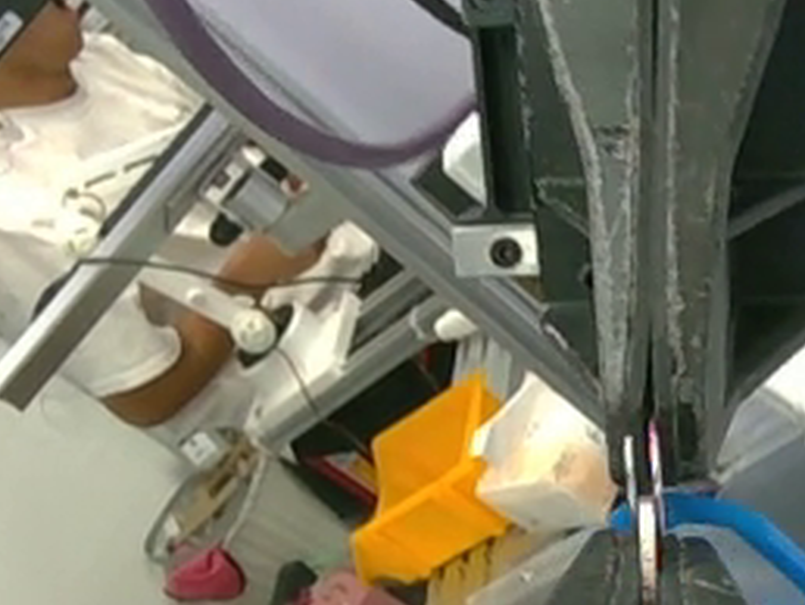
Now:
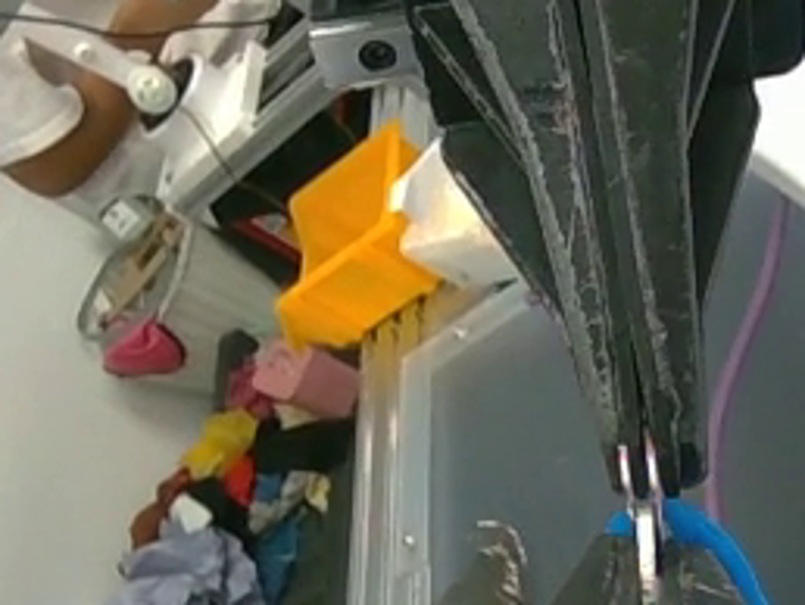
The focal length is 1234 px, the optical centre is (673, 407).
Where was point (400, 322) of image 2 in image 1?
[468, 563]
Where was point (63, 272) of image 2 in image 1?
[138, 496]
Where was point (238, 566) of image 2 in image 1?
out of view
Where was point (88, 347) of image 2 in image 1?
[153, 570]
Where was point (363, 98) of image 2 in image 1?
[449, 350]
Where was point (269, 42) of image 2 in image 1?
[364, 293]
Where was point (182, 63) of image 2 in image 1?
[283, 309]
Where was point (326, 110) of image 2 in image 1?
[412, 359]
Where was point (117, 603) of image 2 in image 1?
out of view
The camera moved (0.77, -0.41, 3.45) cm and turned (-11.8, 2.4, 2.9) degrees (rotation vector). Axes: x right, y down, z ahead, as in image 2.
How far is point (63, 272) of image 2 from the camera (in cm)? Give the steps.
Same point in image 1: (138, 496)
Lens distortion: small
With the camera's turn undone = (138, 496) rotated by (11.8, -2.4, -2.9) degrees = (72, 269)
Parallax in x = 72 - 63 = 9 px, too small to triangulate
Depth ≈ 270.6 cm
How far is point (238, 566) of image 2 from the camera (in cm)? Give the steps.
Same point in image 1: out of view, so can't triangulate
Depth ≈ 240.2 cm
